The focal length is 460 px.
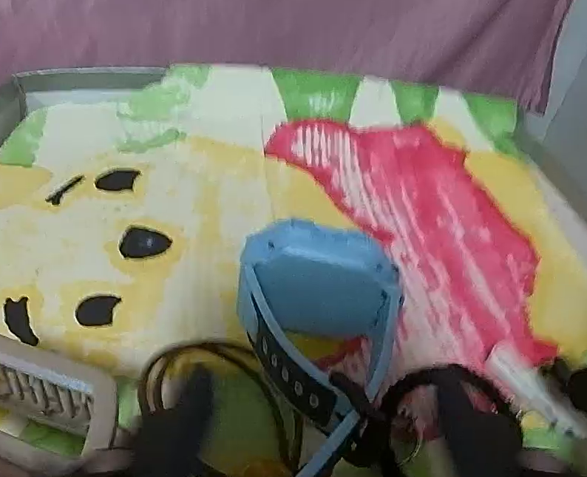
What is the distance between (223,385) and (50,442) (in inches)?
2.44

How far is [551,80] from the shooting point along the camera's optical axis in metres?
1.132

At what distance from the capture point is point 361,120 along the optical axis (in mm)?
272

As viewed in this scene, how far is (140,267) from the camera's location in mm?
178

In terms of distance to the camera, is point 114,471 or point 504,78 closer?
point 114,471

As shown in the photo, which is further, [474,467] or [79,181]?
[79,181]

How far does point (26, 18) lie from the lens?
60.4 centimetres

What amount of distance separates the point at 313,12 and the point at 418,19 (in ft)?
0.725

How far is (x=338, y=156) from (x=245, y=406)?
15.9cm

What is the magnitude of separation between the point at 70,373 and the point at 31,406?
0.030 m

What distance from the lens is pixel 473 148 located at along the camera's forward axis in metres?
0.282

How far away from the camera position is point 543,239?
0.803 ft

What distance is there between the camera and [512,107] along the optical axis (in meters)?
0.295

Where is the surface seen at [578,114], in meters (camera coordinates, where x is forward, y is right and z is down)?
(1.143, 0.851, -0.384)

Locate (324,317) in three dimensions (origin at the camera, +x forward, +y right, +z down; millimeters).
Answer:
(157, 11, 28)

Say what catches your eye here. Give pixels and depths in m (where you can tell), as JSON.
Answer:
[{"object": "black hair tie", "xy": [410, 452]}, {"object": "beige hair clip", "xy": [18, 396], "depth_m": 0.118}, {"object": "blue watch", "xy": [314, 289], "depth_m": 0.149}]

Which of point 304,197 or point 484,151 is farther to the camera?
point 484,151

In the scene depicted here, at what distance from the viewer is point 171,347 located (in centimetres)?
15.3
